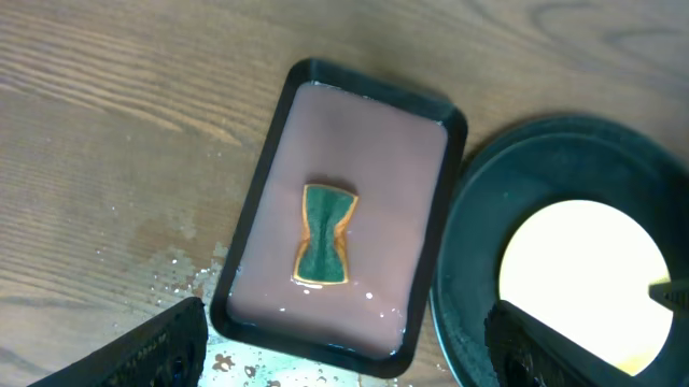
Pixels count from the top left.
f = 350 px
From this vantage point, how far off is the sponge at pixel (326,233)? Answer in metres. Roughly 0.34 metres
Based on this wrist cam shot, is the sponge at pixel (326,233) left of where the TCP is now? Yep
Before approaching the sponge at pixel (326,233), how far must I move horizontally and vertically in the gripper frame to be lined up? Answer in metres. Left 0.02 metres; down 0.11 metres
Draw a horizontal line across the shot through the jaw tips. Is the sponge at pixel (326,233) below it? Nope
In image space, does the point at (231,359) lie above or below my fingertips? Below
